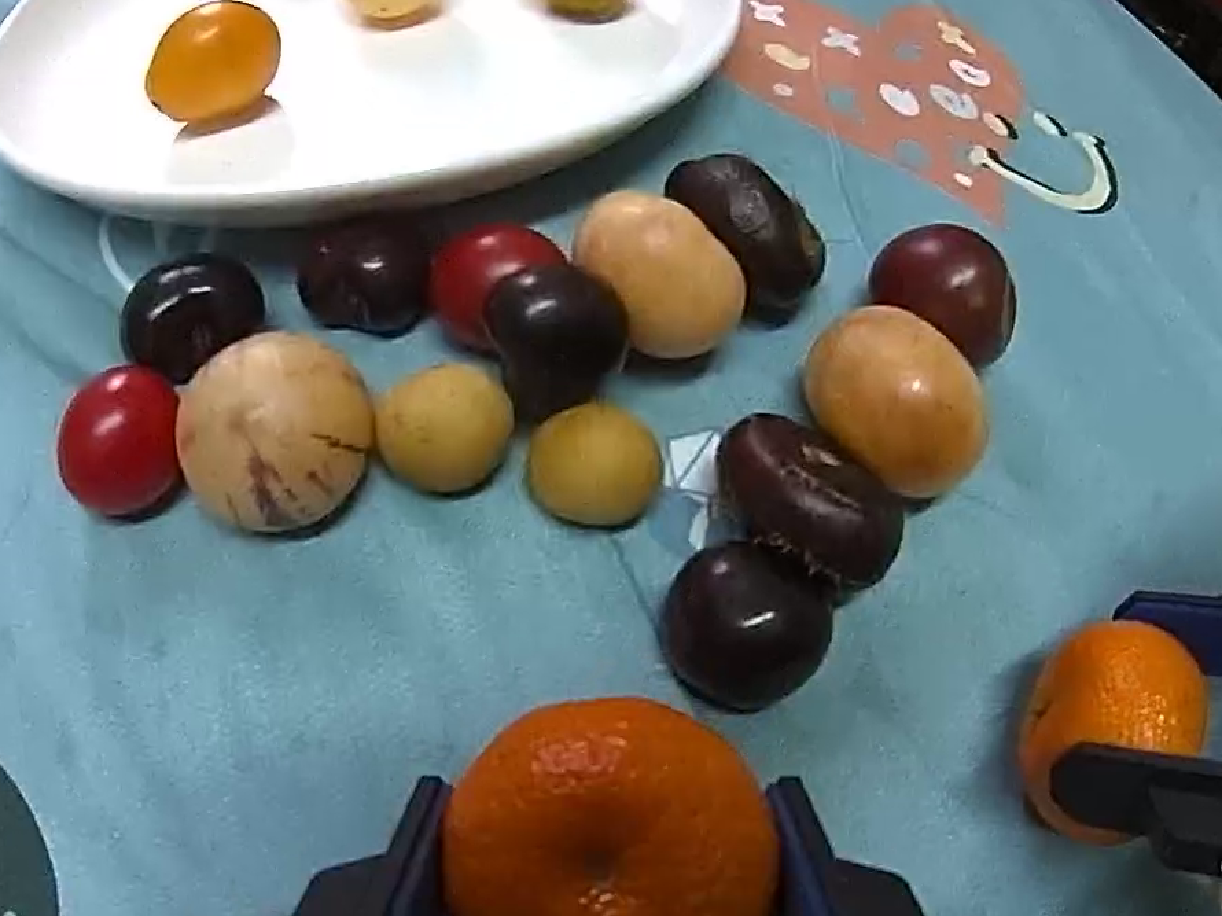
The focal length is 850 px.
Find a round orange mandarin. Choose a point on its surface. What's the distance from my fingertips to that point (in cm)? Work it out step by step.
Where the fingertips would meet: at (603, 800), depth ≈ 13.1 cm
Round orange mandarin: at (610, 860), depth ≈ 9.4 cm
Forward = object depth - fingertip depth = 9.4 - 13.1 = -3.7 cm
Right of the fingertips ≈ 0.1 cm
Down from the fingertips ≈ -0.2 cm
Total distance = √(forward² + right² + down²) = √((-3.7)² + 0.1² + (-0.2)²) = 3.7 cm
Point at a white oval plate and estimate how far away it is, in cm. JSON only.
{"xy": [85, 109], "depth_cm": 20.4}
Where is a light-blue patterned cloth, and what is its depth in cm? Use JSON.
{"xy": [332, 644], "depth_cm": 16.2}
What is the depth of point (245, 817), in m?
0.146
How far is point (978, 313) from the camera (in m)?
0.184
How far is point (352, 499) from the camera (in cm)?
17.5
